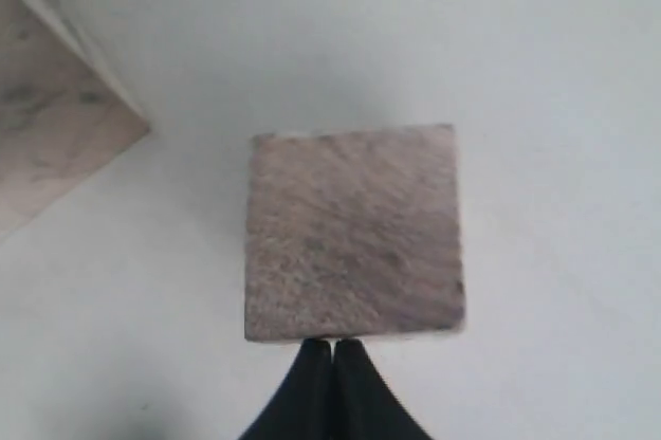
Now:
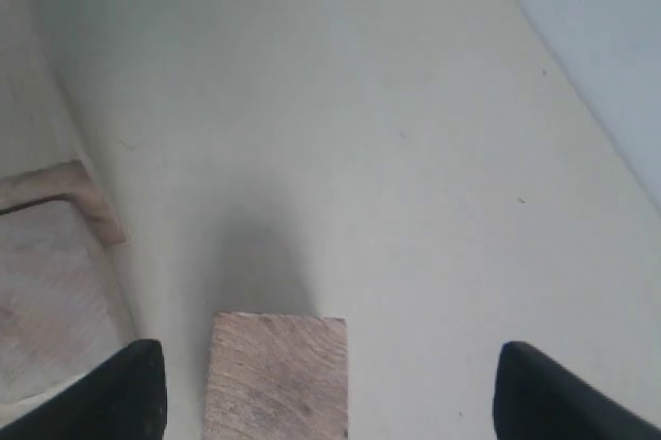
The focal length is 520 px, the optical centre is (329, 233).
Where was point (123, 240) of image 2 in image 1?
[148, 130]
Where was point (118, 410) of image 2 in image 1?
on the gripper
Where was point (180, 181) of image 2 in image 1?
[189, 34]
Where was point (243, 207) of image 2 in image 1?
[276, 37]
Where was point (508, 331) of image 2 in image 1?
out of view
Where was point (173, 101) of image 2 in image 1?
out of view
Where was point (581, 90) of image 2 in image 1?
out of view
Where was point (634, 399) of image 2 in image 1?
out of view
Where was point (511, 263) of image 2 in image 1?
out of view
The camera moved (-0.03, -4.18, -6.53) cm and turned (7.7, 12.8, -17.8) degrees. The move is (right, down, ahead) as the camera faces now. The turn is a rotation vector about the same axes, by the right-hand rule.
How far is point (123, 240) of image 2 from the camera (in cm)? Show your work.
In image 1: (148, 130)
Lens distortion: small
Corrected for the turn = (148, 130) rotated by (-7.7, -12.8, 17.8) degrees = (47, 121)
Parallax in y = 121 − 240 = -119 px
Pixels from centre = 121 − 233 = -112 px
Depth = (focal length × move down − pixels from centre × move ahead) ÷ parallax = (520 × (-4.18) − (-112) × (-6.53)) ÷ (-119) = (-2173.6 − 731.36) ÷ (-119) = -2904.96 ÷ (-119) = 24.4 cm
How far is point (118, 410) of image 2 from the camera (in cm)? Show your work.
In image 1: it moves with the camera, so can't triangulate
Depth by eye ≈ 9.5 cm
